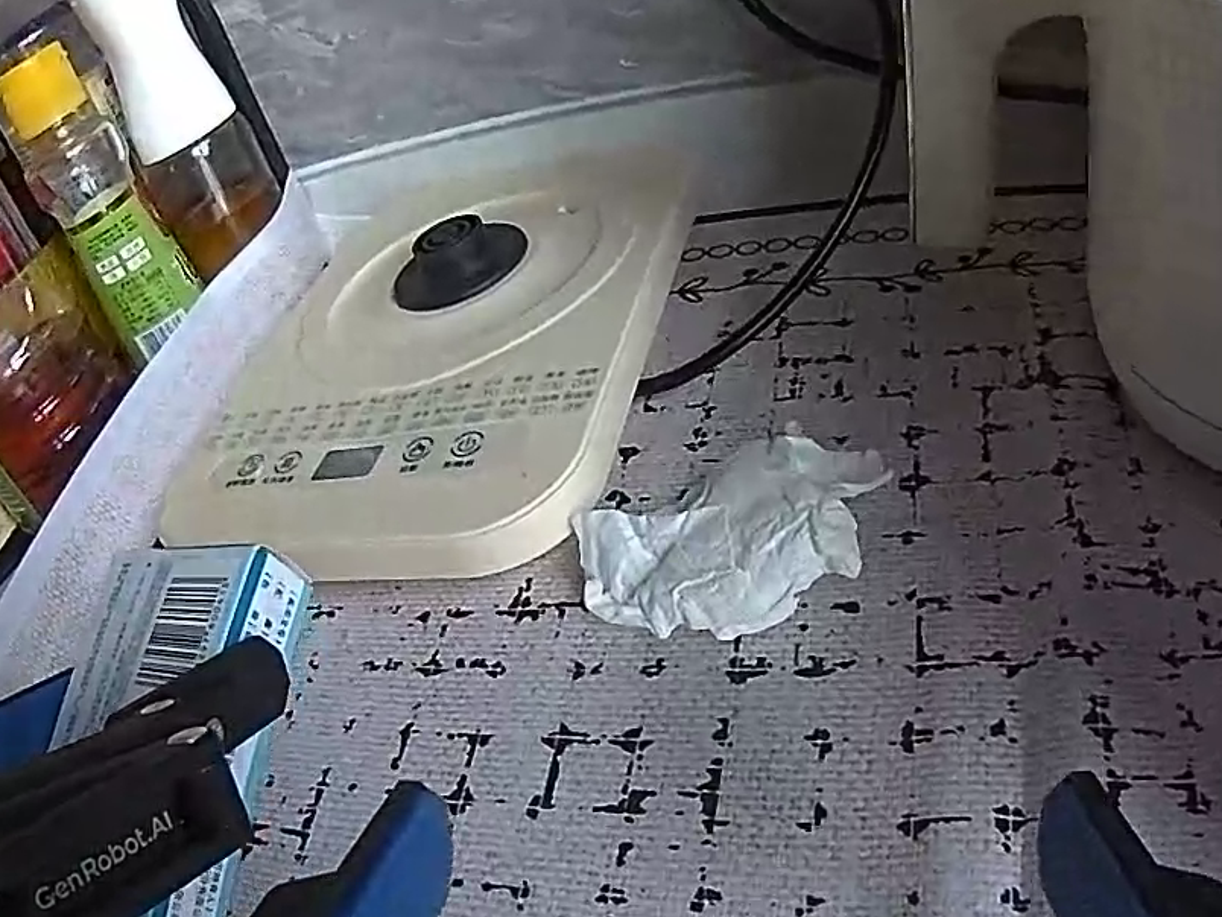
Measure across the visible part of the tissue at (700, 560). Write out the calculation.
Actual span ≈ 7.4 cm
Endpoints: (587, 607), (845, 501)
Span in the image = √((845 − 587)² + (607 − 501)²) = 279 px
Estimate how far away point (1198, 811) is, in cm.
17.8
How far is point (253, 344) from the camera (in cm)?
38.4
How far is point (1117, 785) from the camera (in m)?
0.185
